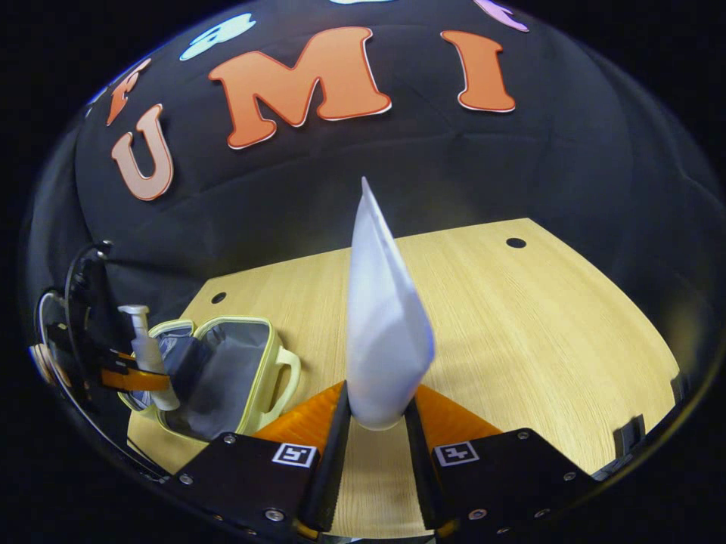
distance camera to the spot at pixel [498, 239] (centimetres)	57
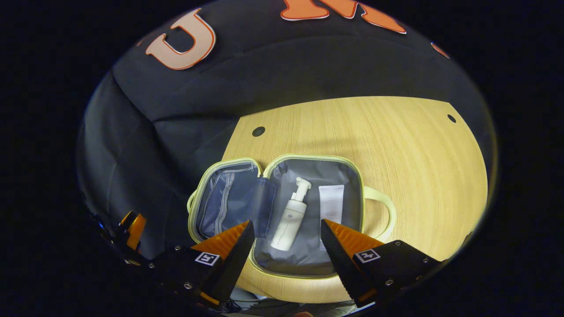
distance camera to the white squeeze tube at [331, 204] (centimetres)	28
